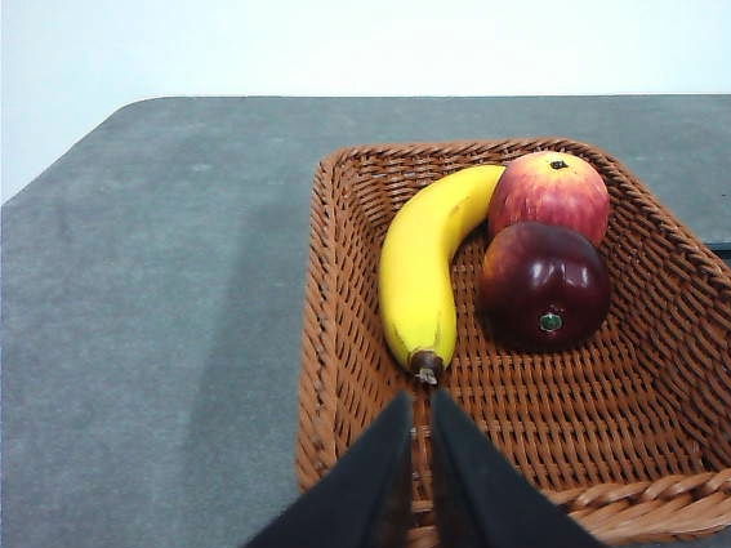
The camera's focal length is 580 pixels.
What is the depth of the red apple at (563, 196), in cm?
32.3
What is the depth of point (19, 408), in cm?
27.5
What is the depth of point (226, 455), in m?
0.254
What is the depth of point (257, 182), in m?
0.493
